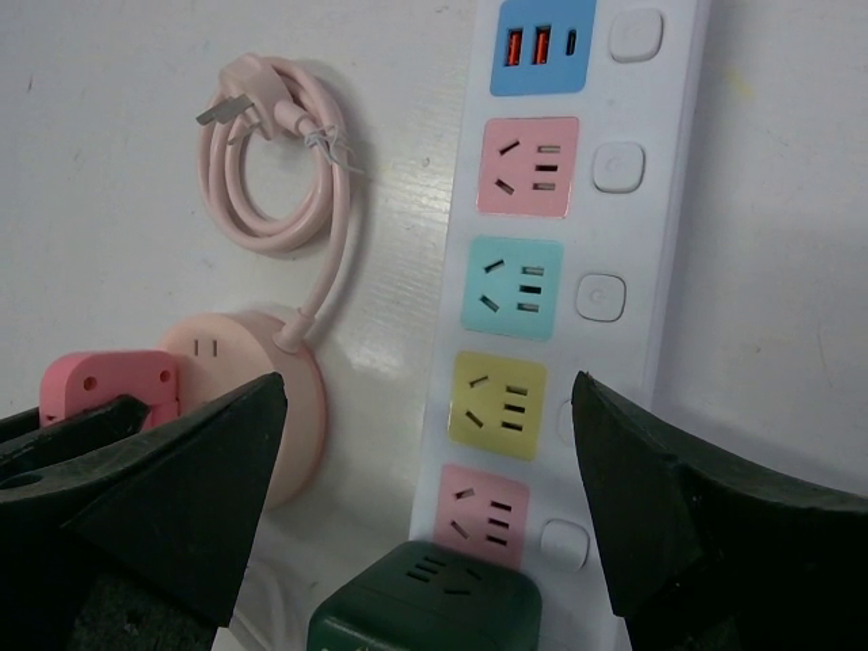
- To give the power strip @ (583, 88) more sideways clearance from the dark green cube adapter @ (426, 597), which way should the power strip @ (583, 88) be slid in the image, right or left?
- right
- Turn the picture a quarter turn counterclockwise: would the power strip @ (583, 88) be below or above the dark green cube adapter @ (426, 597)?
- above
